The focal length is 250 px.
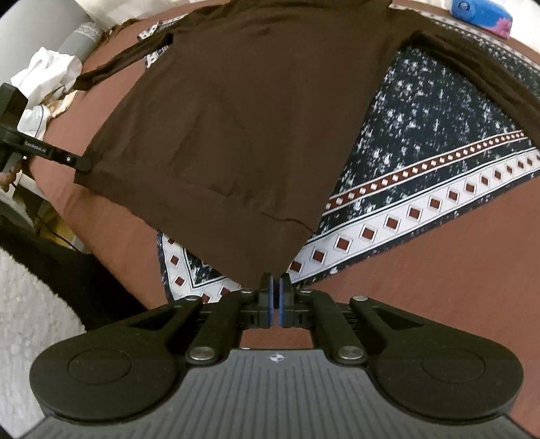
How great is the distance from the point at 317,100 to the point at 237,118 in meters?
0.075

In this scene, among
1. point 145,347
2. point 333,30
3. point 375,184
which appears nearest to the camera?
point 145,347

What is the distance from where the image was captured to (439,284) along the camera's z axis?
13.9cm

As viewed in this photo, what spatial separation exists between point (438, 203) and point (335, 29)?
24.8 cm

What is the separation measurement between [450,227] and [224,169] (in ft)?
0.589

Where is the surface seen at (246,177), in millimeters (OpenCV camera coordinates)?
(-22, -33, 197)

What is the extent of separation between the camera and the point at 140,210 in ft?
0.731

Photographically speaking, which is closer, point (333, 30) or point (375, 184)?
point (375, 184)

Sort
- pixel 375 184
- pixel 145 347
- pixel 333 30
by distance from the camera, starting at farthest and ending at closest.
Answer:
pixel 333 30 > pixel 375 184 > pixel 145 347

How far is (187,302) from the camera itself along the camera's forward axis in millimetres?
82

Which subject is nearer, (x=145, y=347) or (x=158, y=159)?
(x=145, y=347)

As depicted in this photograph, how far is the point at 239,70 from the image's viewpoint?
0.834 feet

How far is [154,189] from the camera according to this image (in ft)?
0.715

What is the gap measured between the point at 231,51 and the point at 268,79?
3.71 inches

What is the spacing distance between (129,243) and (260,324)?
0.604ft

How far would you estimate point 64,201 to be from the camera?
293mm

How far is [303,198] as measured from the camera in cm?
18.0

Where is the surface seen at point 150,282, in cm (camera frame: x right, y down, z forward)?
(-10.6, 5.4, 19.4)

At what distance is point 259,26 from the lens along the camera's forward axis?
0.289 meters

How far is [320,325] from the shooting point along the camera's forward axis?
7.1cm

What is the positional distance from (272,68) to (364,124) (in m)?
0.122

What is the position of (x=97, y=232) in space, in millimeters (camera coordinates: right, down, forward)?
(-199, 15, 237)

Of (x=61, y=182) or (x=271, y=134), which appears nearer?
(x=271, y=134)
